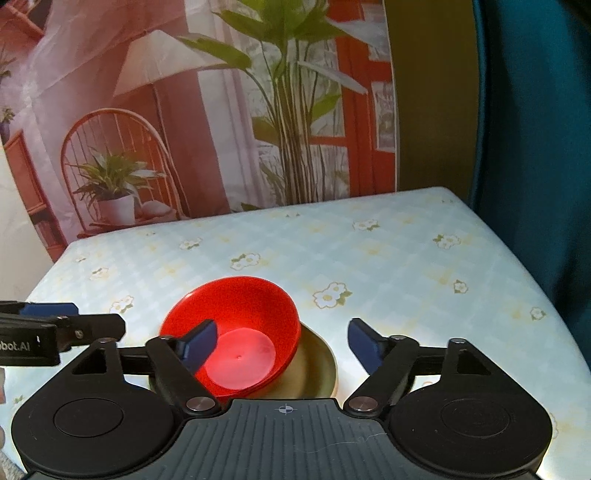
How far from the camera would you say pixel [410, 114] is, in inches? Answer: about 18.6 in
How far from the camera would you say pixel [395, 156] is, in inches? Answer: about 20.7 in
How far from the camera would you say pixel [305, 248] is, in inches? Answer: about 16.4 in
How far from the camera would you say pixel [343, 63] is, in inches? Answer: about 16.7 in
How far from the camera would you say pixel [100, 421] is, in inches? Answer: about 1.7 in
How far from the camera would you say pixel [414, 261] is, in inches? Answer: about 13.7 in
